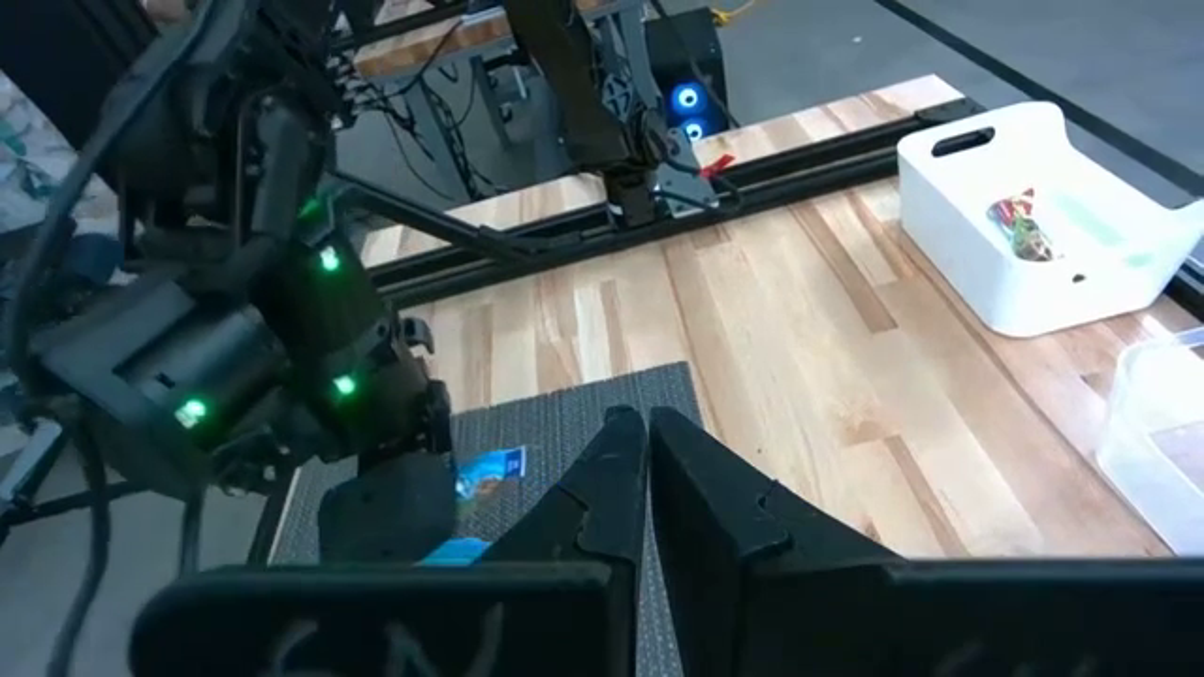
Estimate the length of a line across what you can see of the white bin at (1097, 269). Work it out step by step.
Physical size ≈ 22.1 cm
Opposite edges: (906, 139), (1152, 302)
Size in pixels = √((1152 − 906)² + (302 − 139)²) = 295 px
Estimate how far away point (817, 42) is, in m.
2.880
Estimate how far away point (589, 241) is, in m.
0.658
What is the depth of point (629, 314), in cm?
58.9
